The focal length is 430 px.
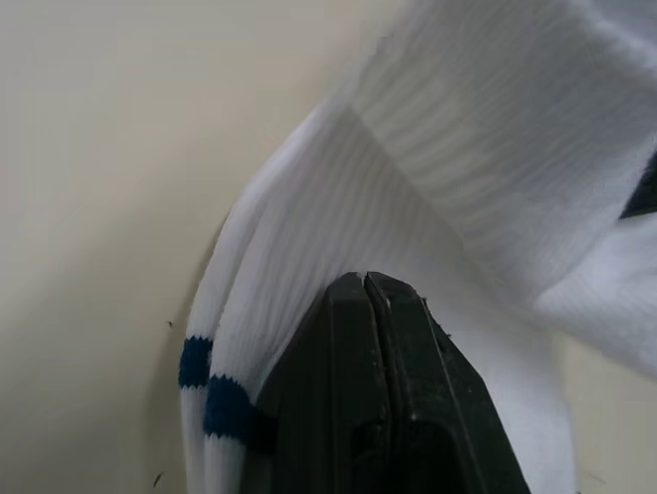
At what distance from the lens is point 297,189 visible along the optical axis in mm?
97

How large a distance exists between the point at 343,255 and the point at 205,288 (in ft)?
0.100

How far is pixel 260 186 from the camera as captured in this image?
9.7 centimetres

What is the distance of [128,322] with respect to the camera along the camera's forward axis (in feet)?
0.285

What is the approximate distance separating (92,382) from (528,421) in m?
0.095

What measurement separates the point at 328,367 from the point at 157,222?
0.200 ft

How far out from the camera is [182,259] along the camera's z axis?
9.5 centimetres

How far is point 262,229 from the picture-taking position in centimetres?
9.1

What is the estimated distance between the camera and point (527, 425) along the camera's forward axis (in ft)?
0.323

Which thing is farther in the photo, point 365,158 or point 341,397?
point 365,158

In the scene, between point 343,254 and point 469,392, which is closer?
point 469,392

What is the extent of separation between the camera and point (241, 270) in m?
0.086

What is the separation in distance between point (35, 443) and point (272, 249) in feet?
0.181

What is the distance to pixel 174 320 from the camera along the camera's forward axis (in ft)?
0.284

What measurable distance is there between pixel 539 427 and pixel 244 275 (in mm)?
77

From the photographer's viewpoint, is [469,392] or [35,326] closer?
[469,392]

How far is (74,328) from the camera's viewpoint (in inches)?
3.38

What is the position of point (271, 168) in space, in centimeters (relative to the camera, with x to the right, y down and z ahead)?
(-1.3, -1.8, 9.9)

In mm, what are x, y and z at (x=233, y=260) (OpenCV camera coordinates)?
(-20, 3, 87)

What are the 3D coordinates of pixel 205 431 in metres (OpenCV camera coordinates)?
(-0.021, 0.032, 0.073)

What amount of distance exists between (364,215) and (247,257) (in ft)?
0.097
